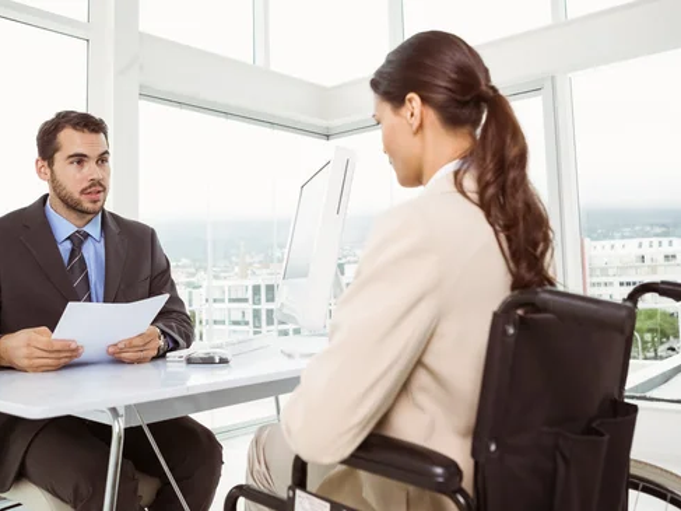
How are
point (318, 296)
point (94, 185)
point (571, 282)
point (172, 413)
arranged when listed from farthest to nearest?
1. point (571, 282)
2. point (94, 185)
3. point (318, 296)
4. point (172, 413)

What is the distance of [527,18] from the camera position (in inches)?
145

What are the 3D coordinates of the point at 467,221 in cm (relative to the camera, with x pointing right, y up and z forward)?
(17, 4, 84)

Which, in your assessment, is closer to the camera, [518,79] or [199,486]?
[199,486]

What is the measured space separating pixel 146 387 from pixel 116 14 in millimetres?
2585

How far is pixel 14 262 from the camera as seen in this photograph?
64.4 inches

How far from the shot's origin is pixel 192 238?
363 cm

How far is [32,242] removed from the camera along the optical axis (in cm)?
166

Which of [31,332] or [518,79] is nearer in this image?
[31,332]

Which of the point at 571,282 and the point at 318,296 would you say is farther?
the point at 571,282

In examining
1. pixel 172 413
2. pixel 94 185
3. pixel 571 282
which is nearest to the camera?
pixel 172 413

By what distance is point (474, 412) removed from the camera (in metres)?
0.86

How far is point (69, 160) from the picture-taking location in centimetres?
183

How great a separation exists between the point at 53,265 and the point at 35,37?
1803 millimetres

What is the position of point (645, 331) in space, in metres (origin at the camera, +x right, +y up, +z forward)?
(1.61, -0.40, 3.34)

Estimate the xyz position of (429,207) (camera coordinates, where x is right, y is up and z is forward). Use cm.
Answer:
(12, 6, 84)

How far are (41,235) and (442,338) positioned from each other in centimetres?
128

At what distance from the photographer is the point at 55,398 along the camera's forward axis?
108cm

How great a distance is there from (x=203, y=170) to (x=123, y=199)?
71cm

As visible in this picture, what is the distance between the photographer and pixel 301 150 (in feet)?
14.8

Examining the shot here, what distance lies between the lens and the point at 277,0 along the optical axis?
4.45m

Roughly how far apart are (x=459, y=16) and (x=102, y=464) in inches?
139

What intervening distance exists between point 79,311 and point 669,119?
120 inches
